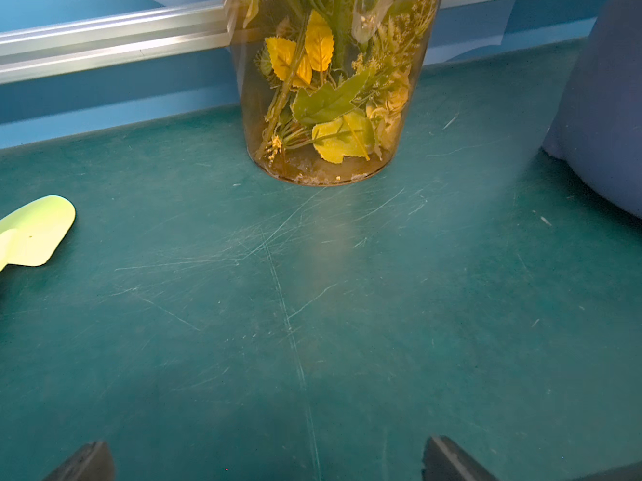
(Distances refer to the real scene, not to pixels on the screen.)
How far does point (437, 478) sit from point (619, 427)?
0.13 meters

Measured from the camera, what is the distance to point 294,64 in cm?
20.4

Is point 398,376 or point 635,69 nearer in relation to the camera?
point 398,376

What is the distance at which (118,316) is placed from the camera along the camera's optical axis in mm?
176

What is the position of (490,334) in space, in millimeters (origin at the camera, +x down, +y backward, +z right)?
(48, -191, 89)

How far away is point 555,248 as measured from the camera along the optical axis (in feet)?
0.77

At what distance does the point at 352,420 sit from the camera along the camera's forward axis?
15.5 centimetres

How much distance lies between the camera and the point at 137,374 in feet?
0.51

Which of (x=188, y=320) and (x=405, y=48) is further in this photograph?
(x=405, y=48)

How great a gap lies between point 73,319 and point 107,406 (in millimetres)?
59

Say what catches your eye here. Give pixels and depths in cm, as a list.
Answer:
- vase (332, 97): 22.0 cm

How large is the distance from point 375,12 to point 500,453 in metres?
0.21

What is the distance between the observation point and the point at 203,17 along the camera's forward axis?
0.29 metres

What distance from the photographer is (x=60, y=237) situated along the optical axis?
20.6cm

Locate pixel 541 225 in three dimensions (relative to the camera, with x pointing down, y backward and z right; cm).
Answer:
(-0.9, -24.6, 14.5)

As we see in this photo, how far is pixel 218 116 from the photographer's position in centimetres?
31.6

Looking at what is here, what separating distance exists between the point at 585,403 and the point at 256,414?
0.15 m

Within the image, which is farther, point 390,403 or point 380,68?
point 380,68
